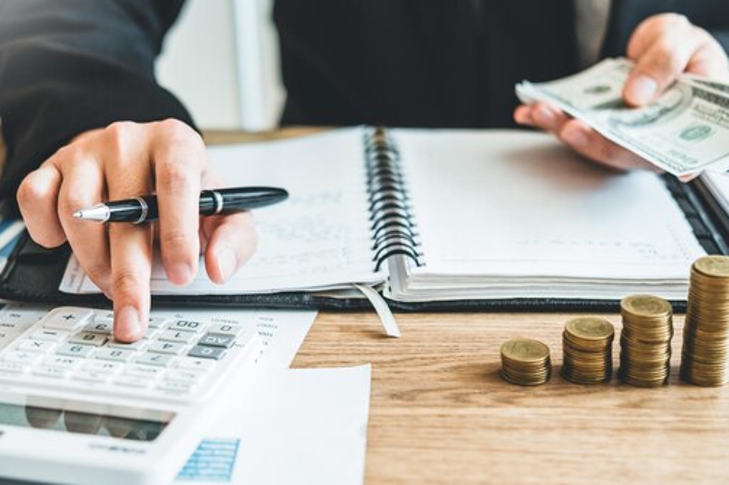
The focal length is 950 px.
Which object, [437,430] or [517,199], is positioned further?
[517,199]

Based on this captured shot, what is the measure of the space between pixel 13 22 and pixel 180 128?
15.8 inches

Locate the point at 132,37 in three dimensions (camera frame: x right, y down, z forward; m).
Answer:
(-0.27, -0.24, 1.09)

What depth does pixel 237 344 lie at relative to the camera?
0.65m

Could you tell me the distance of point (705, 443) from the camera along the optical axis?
0.58 m

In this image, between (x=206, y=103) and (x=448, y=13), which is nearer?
(x=448, y=13)

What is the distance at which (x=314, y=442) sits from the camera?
1.92 ft

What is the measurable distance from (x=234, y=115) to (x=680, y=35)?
1.69 m

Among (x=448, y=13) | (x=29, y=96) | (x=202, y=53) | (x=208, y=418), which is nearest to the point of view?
(x=208, y=418)

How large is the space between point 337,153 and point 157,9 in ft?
1.25

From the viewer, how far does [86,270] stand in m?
0.74

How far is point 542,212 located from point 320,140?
331 millimetres

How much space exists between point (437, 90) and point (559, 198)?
584mm

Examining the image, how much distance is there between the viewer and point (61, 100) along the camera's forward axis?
94 cm

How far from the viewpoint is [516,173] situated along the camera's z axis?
1002 mm

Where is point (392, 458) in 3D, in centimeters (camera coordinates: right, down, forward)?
(2, 13, 57)

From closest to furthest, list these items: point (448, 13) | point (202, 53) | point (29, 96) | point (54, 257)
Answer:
1. point (54, 257)
2. point (29, 96)
3. point (448, 13)
4. point (202, 53)

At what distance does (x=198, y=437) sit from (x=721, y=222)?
553 mm

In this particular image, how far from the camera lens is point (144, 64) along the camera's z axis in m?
1.07

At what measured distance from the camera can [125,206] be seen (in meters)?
0.72

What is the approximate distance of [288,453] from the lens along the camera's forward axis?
1.88 ft

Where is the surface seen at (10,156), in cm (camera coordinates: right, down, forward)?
(-36, -9, 97)

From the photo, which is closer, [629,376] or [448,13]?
[629,376]
